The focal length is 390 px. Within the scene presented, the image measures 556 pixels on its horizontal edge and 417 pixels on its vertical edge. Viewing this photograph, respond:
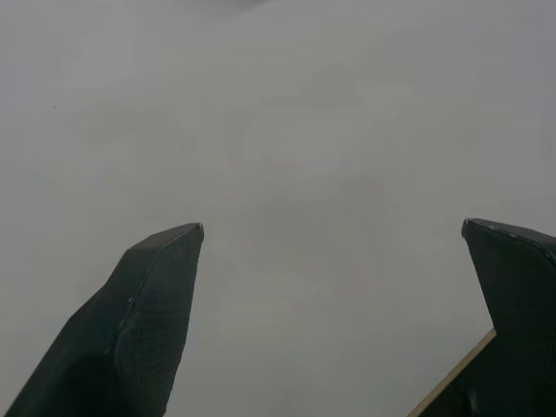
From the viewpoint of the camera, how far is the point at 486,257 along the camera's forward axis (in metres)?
0.087

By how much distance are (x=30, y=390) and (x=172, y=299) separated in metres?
0.028

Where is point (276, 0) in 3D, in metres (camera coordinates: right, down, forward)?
(-0.001, -0.123, 0.223)

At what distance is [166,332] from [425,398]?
0.097 m

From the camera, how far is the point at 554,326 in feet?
0.211

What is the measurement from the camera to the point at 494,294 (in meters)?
0.083

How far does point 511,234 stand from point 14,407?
0.092m

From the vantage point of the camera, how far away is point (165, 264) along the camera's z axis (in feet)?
0.246

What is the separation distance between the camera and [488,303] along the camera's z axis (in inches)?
3.35

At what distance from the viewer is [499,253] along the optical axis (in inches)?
3.24

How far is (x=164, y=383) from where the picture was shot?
0.073 m

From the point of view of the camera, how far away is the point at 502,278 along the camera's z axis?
0.263 ft

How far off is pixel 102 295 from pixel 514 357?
3.09 inches

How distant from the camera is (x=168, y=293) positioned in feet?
0.249

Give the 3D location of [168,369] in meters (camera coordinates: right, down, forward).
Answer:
(-0.021, 0.031, 0.075)

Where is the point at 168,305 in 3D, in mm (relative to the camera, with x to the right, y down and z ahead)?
(-21, 19, 76)
